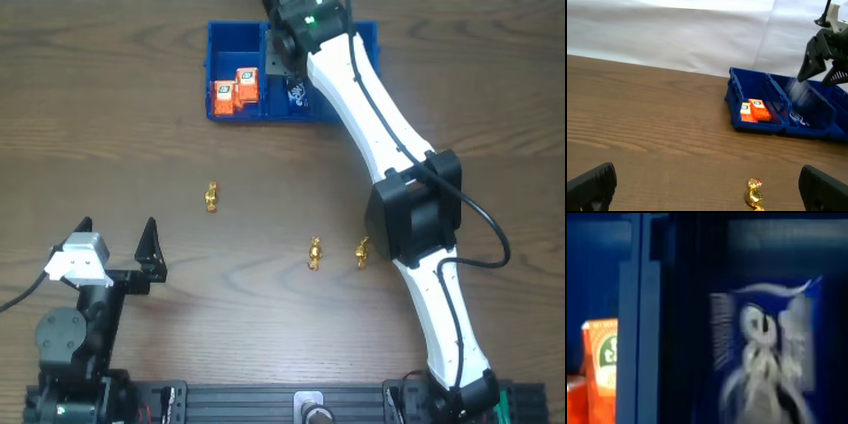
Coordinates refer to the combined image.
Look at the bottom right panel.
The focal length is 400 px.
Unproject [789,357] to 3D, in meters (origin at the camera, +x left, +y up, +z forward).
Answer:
(-0.031, -0.015, 0.152)

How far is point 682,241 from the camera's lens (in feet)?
0.515

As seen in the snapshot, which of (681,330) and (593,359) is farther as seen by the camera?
(593,359)

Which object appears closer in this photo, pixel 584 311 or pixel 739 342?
pixel 739 342

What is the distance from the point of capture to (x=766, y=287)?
0.158 m

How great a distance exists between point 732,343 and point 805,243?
0.244 feet

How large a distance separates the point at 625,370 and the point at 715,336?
41 millimetres

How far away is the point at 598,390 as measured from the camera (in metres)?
0.194

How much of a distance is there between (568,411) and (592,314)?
55mm

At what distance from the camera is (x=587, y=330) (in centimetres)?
20.1

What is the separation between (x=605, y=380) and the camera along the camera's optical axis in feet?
0.630

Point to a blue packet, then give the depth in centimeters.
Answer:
[766,405], 15.2 centimeters

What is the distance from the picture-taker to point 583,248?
234 mm

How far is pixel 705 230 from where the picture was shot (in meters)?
0.179

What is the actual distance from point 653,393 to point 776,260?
10.2 centimetres

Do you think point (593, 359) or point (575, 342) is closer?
point (593, 359)

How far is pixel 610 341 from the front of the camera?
195mm

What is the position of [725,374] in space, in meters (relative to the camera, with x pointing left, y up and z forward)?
(-0.008, -0.022, 0.161)
